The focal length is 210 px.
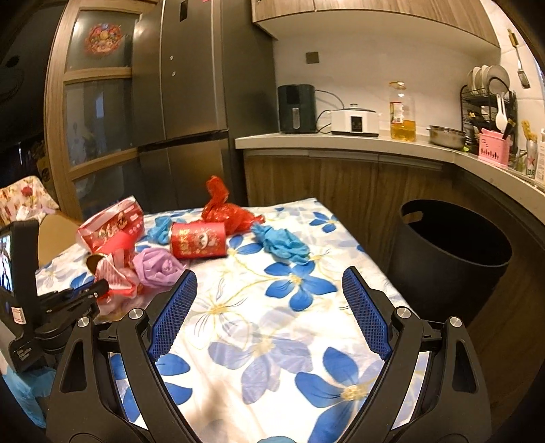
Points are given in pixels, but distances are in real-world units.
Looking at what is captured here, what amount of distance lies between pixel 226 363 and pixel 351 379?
118 mm

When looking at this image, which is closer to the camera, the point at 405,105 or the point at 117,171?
the point at 405,105

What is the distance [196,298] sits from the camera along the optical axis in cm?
23.9

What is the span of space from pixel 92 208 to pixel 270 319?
50.87 inches

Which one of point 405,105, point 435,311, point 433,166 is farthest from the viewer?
point 405,105

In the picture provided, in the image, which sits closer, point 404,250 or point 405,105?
point 404,250

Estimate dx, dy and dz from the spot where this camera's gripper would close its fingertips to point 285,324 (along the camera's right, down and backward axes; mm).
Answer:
(15, 78, -71)

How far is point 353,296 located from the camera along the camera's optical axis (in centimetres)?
9.8

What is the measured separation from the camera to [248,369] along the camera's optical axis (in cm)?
15.5

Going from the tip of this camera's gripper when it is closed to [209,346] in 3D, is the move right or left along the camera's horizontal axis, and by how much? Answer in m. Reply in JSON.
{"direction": "left", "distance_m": 0.062}

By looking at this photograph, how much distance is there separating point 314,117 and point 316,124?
9.0 cm

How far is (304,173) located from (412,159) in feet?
1.537

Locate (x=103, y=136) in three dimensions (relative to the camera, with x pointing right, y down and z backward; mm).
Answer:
(-1037, -500, -903)

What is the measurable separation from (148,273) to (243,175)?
835mm

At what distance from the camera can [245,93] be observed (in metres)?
0.921

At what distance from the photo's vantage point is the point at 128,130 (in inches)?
41.87

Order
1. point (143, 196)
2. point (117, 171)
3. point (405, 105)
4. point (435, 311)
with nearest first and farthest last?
point (435, 311)
point (405, 105)
point (117, 171)
point (143, 196)

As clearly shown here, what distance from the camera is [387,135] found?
3.458ft

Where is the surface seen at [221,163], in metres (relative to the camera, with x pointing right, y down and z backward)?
(-0.212, -0.233, -0.872)

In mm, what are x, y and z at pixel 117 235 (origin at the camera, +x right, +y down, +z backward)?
(-263, 32, -286)

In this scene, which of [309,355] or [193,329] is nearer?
[309,355]

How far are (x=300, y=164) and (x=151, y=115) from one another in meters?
0.865

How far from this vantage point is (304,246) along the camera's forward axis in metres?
0.316

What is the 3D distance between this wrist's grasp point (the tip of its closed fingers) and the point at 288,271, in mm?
161

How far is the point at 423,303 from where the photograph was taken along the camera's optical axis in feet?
0.652

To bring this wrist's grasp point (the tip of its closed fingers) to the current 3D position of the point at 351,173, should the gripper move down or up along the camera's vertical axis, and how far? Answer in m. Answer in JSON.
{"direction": "up", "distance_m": 0.211}

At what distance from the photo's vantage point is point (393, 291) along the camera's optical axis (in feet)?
0.762
